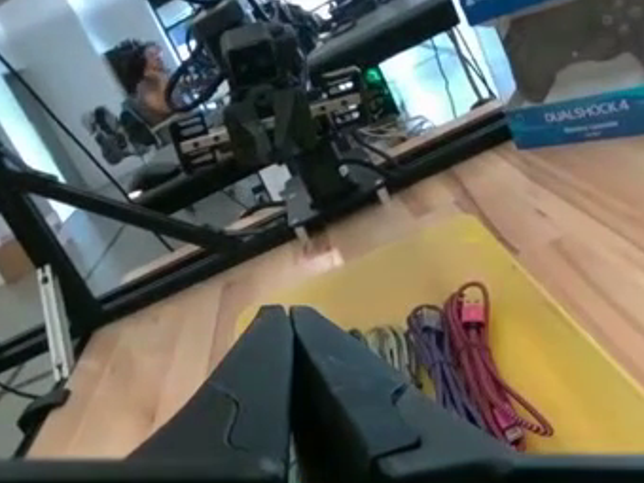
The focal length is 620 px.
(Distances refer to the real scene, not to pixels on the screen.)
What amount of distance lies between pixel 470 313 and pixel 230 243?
0.399m

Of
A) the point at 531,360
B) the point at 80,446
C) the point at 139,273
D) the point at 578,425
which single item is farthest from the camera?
the point at 139,273

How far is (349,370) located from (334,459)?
11 millimetres

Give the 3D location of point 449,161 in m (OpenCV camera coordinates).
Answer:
(0.148, -0.095, 0.757)

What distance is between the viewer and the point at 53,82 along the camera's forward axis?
4911 mm

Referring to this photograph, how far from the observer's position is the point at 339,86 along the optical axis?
0.571 meters

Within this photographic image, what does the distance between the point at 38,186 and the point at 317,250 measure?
354 mm

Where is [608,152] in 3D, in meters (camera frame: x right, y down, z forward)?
(0.264, -0.084, 0.612)

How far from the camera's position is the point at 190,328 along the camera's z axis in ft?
2.179

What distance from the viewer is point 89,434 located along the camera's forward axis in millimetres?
545

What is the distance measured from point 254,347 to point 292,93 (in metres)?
0.495

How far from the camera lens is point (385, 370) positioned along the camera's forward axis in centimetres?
8.1

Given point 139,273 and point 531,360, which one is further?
point 139,273

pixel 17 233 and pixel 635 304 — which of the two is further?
pixel 17 233

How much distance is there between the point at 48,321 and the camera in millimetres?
723

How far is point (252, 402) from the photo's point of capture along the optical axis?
0.227 ft

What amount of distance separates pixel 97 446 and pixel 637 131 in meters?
0.574

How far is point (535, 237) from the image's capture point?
53.1 centimetres

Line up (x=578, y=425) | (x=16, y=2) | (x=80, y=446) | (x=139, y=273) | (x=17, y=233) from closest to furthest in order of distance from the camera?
(x=578, y=425) < (x=80, y=446) < (x=17, y=233) < (x=139, y=273) < (x=16, y=2)

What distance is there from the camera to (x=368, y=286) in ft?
1.739

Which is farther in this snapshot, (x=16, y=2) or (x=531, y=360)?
(x=16, y=2)

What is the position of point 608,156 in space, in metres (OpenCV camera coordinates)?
(0.260, -0.079, 0.604)

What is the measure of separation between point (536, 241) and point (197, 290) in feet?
1.339
